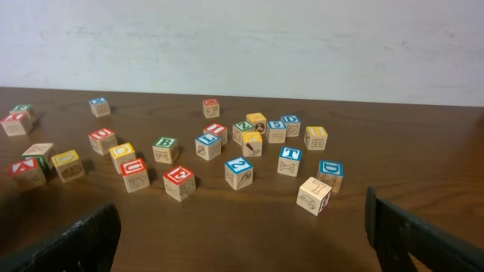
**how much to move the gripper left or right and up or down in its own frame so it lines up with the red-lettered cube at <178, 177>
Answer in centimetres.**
The sideways and vertical offset from the gripper's axis to the red-lettered cube at <178, 177> is 7.9 cm to the left and 10.9 cm down.

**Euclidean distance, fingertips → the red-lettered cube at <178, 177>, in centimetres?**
The fingertips are 23.4 cm from the red-lettered cube at <178, 177>.

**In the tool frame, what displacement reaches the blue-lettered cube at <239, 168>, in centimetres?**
In the gripper frame, the offset from the fingertips to the blue-lettered cube at <239, 168> is 0.2 cm to the left, 10.8 cm down and 21.0 cm forward.

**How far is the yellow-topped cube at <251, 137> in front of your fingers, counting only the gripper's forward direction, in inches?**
11.4 in.

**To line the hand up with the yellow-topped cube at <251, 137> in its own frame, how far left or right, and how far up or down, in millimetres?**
Aligning the claw with the yellow-topped cube at <251, 137> in gripper coordinates takes 17 mm to the right and 98 mm down.

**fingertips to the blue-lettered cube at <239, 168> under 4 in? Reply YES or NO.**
NO.

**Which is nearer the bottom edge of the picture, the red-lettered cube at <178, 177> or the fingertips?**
The fingertips are closer to the bottom edge than the red-lettered cube at <178, 177>.

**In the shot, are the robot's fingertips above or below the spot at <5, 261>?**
The robot's fingertips appear above the spot at <5, 261> in the shot.

